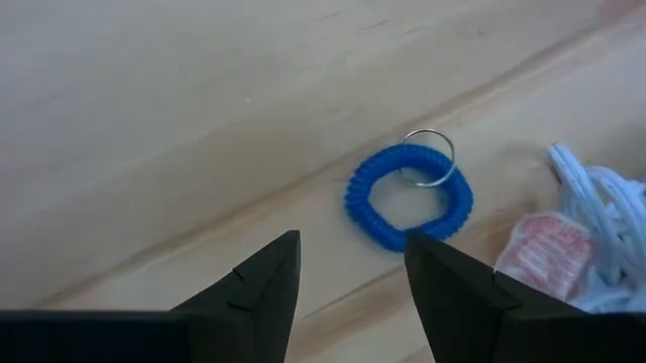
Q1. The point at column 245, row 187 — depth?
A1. 130mm

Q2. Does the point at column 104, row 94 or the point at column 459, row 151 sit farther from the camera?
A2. The point at column 459, row 151

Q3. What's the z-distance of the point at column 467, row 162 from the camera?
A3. 149mm

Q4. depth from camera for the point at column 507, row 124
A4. 150mm

